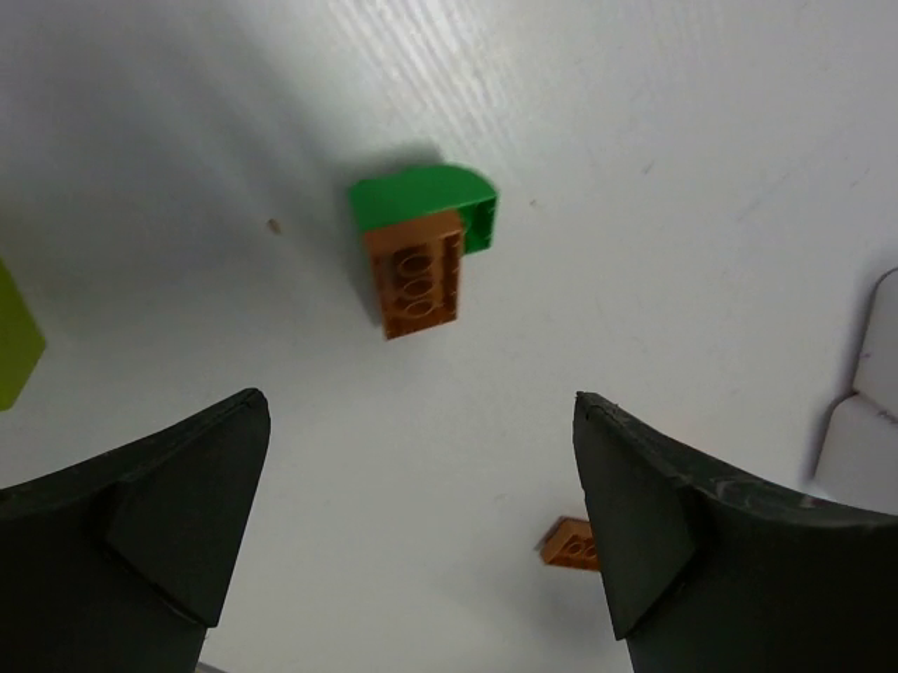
<question>Which sideways direction is away from the brown rectangular plastic brick at column 568, row 547 for the gripper, left or right?</question>
<answer>left</answer>
<question>Would carrying the brown rectangular plastic brick at column 568, row 547 to the orange-brown two-by-three brick at column 416, row 253 move it farther from the camera or closer to the camera?</question>
<answer>closer</answer>
<question>Which way must the brown rectangular plastic brick at column 568, row 547 move to reach the orange-brown two-by-three brick at column 416, row 253, left or right?</question>
<answer>left</answer>
